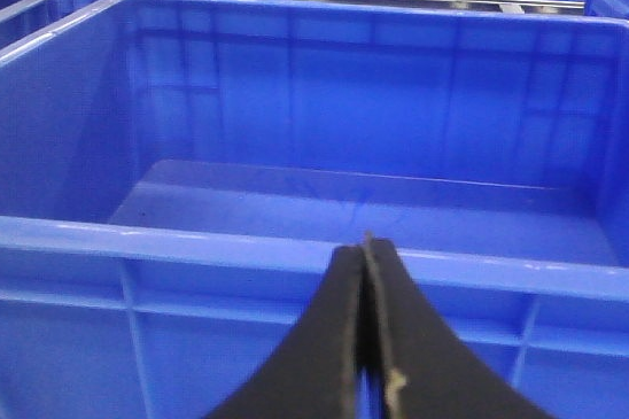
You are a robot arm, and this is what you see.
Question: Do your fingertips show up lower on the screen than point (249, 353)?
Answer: No

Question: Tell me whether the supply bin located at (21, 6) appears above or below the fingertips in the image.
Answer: Above

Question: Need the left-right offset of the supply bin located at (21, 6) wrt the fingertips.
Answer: Left 254mm

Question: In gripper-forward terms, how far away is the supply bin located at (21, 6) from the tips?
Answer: 332mm

